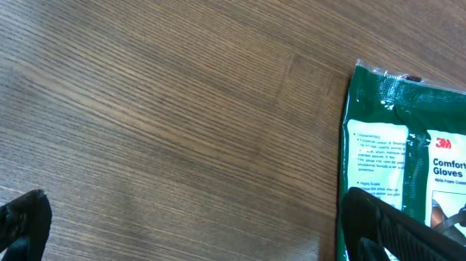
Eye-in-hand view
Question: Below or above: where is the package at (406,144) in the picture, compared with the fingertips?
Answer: Above.

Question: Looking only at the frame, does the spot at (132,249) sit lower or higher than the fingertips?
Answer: Lower.

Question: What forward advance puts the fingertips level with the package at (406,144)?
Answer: 11.0 centimeters.

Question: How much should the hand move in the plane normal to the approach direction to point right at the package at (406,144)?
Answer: Right: 16.3 centimeters, then down: 4.9 centimeters.

